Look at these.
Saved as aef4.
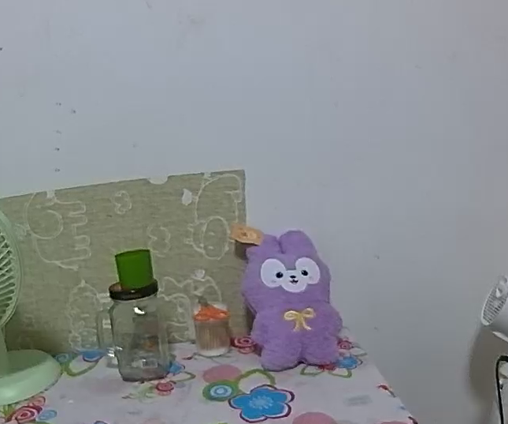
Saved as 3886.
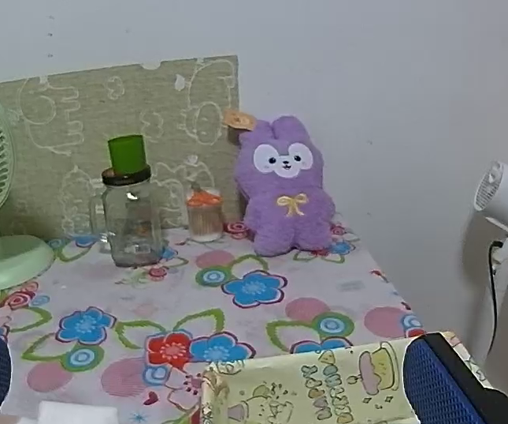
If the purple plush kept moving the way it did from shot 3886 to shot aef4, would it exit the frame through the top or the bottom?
the bottom

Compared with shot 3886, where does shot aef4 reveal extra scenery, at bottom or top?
top

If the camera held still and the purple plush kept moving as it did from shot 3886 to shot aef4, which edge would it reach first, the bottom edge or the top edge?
the bottom edge

